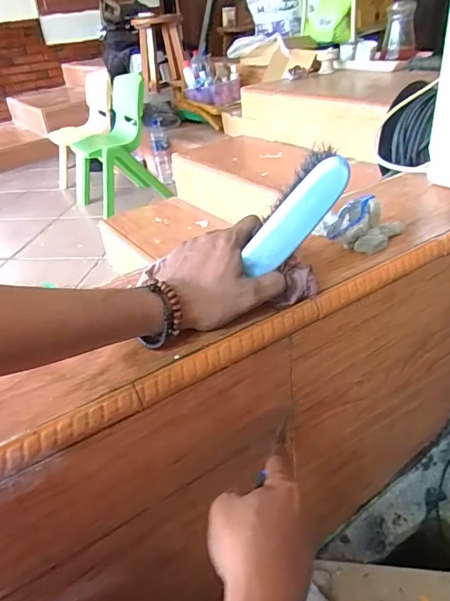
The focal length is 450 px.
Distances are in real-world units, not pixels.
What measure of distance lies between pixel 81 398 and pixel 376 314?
0.33 metres

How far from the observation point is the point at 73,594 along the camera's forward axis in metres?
0.43

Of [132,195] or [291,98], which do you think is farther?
[132,195]

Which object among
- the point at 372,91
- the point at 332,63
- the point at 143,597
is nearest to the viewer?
the point at 143,597

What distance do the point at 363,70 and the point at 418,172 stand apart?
3.760ft

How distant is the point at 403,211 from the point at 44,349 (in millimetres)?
502

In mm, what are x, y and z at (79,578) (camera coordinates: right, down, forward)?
(-136, 260, 422)

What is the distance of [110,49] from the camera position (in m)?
2.41

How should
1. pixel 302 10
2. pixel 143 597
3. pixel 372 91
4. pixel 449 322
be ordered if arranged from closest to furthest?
pixel 143 597
pixel 449 322
pixel 372 91
pixel 302 10

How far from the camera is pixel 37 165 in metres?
2.64

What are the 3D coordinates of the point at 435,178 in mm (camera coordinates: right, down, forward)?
(331, -191, 713)

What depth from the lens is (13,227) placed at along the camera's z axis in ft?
6.64

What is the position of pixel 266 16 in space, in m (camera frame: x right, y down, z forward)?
(0.200, -1.368, 2.176)

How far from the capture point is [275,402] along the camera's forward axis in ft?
1.58

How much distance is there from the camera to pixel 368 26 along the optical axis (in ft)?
6.44

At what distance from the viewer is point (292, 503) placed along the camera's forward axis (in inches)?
13.59

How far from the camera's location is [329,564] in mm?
680

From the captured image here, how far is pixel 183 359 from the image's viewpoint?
0.40 metres

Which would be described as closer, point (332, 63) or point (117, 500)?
point (117, 500)

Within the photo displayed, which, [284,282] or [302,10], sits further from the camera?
[302,10]

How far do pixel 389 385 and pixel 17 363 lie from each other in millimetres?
466

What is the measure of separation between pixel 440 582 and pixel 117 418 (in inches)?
22.71

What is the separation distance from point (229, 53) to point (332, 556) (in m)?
2.04
